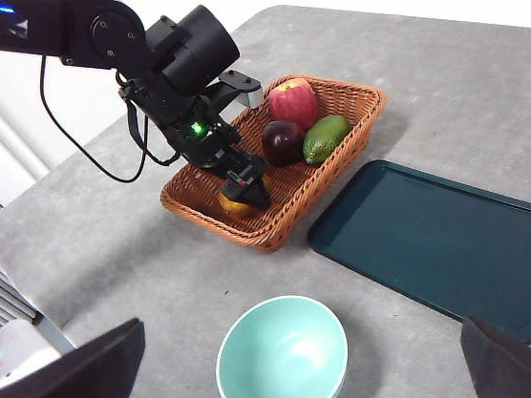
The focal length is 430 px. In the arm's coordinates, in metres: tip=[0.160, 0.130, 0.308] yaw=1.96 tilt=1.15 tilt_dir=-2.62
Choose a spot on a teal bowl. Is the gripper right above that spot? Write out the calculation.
Teal bowl: pixel (283, 361)
Where the gripper would land: below the image
Offset right in the image ≈ -0.101 m
Offset up in the image ≈ 0.138 m
Image right, in the arm's axes = (cos(yaw), sin(yaw)) = (cos(1.96), sin(1.96)) = (-0.379, 0.925)
Image up, in the arm's axes = (-sin(yaw), cos(yaw)) = (-0.925, -0.379)
Move = offset right × image right + offset up × image up = -0.101 × (-0.379, 0.925) + 0.138 × (-0.925, -0.379) = (-0.089, -0.146) m
New position = tip + move = (0.160, 0.130) + (-0.089, -0.146) = (0.071, -0.016) m
Distance to move = √((-0.089)² + (-0.146)²) = 0.171 m
Lined up (within 0.02 m)? 0.171 ≥ 0.02, so no
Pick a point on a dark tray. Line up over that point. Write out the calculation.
Dark tray: pixel (448, 243)
Where the gripper would land: below the image
Offset right in the image ≈ 0.084 m
Offset up in the image ≈ 0.250 m
Image right, in the arm's axes = (cos(yaw), sin(yaw)) = (cos(1.96), sin(1.96)) = (-0.379, 0.925)
Image up, in the arm's axes = (-sin(yaw), cos(yaw)) = (-0.925, -0.379)
Move = offset right × image right + offset up × image up = 0.084 × (-0.379, 0.925) + 0.250 × (-0.925, -0.379) = (-0.263, -0.017) m
New position = tip + move = (0.160, 0.130) + (-0.263, -0.017) = (-0.103, 0.113) m
Distance to move = √((-0.263)² + (-0.017)²) = 0.264 m
Already lined up (within 0.02 m)? 0.264 ≥ 0.02, so no
